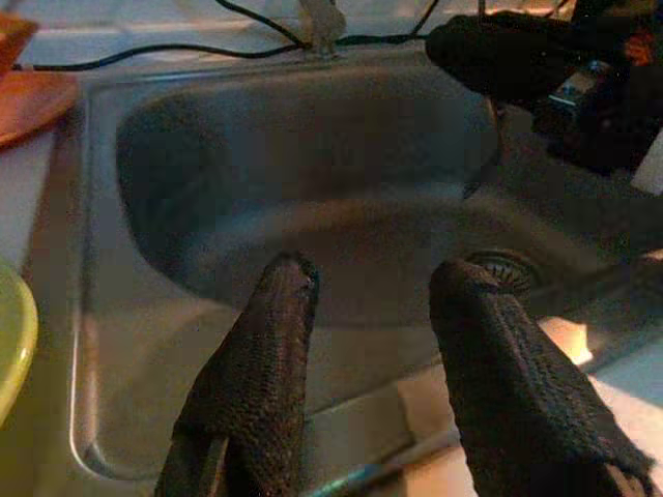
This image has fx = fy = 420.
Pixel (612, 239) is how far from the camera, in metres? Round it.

0.44m

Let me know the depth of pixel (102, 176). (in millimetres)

222mm

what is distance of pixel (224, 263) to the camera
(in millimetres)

418mm

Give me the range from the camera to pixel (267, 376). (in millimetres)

64mm

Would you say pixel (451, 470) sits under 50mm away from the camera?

no

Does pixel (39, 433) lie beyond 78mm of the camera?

yes

